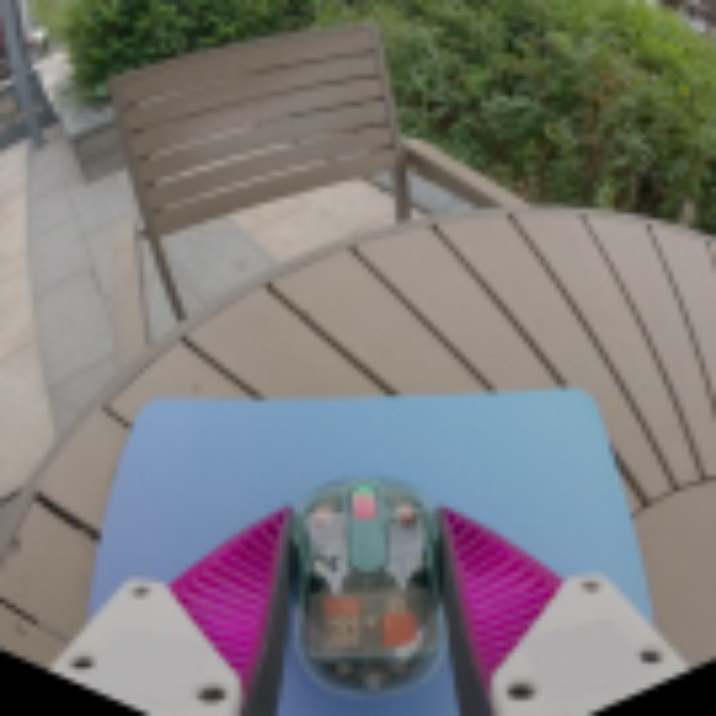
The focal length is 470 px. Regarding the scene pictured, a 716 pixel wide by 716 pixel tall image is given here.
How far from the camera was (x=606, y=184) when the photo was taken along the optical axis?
4.721 feet

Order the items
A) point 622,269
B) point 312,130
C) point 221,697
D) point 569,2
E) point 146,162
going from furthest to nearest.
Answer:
1. point 569,2
2. point 312,130
3. point 146,162
4. point 622,269
5. point 221,697

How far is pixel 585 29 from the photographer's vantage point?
5.418 feet

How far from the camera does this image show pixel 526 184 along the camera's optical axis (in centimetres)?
175.0

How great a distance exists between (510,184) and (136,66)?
2.309 m

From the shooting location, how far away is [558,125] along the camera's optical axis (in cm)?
154.1

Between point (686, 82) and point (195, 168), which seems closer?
point (195, 168)

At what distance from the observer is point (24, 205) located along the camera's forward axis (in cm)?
224.2

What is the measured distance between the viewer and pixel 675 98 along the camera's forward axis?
123.4cm

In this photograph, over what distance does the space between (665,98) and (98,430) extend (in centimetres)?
190.9

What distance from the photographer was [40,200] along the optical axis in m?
2.257

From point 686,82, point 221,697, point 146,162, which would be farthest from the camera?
point 686,82

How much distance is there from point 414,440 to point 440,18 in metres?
2.566

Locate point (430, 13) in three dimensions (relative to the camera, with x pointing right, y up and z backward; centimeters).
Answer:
(38.7, 189.3, -203.7)

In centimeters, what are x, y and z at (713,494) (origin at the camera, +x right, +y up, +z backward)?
(19.8, -7.9, -19.6)

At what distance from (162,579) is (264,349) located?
0.502ft

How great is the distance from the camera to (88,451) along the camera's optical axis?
0.240 m

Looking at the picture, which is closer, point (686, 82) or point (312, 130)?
point (312, 130)

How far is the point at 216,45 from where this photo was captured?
238.3cm

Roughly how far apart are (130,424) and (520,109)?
77.33 inches

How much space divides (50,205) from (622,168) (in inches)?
111.97

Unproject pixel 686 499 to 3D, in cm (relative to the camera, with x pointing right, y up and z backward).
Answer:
(17.7, -7.9, -19.8)

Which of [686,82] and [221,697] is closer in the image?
[221,697]
